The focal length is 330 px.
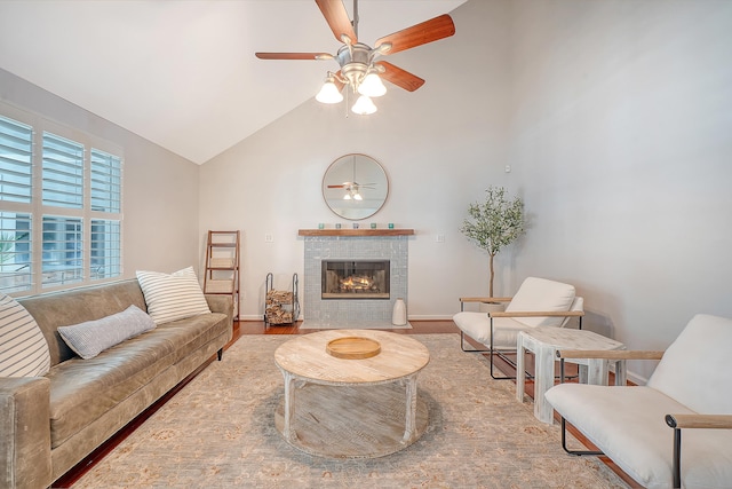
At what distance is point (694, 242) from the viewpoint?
2256 mm

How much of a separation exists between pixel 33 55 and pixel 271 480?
2982 mm

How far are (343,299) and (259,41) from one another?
10.6ft

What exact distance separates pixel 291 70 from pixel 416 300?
3.41 m

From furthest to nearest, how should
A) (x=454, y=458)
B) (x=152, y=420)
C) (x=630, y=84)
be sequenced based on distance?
1. (x=630, y=84)
2. (x=152, y=420)
3. (x=454, y=458)

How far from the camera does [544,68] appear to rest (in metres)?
3.92

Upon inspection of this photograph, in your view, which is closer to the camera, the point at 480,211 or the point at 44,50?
the point at 44,50

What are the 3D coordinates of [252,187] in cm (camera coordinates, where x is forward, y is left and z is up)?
(476, 166, 83)

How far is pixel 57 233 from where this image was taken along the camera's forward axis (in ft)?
8.20

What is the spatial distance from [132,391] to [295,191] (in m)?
3.32

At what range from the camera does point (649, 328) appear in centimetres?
259

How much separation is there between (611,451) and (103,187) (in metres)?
4.02

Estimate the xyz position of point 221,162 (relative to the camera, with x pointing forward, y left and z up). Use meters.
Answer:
(4.75, 2.11, 1.20)

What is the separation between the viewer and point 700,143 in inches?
87.3

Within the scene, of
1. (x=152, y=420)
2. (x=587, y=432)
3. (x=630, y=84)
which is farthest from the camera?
(x=630, y=84)

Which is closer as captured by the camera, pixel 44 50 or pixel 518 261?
pixel 44 50

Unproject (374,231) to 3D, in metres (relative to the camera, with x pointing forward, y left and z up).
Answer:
(4.60, -0.12, 0.18)

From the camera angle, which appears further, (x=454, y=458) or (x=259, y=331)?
(x=259, y=331)

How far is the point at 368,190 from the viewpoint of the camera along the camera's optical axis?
15.6 feet

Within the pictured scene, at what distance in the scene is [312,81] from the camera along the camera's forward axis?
169 inches

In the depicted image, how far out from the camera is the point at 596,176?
10.2 feet

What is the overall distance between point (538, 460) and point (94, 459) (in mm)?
2357

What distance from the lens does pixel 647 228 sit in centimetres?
260
